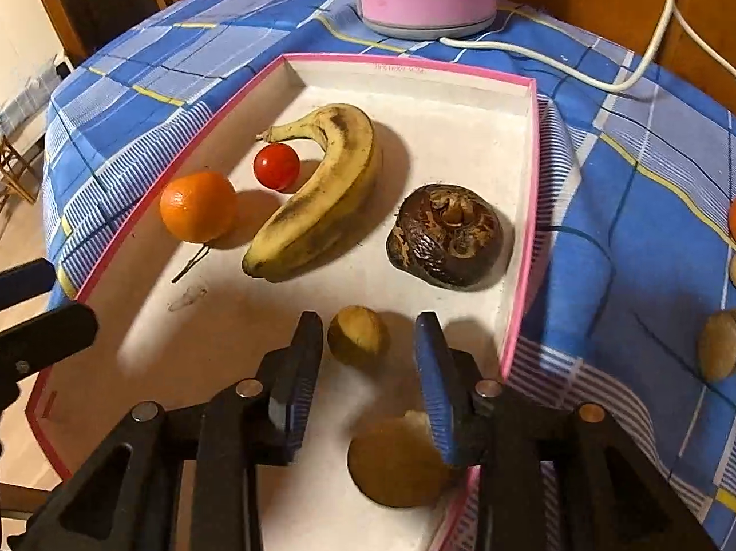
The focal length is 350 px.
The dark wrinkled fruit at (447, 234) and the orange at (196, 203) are 114mm apart.
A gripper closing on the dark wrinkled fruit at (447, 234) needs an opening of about 44mm.
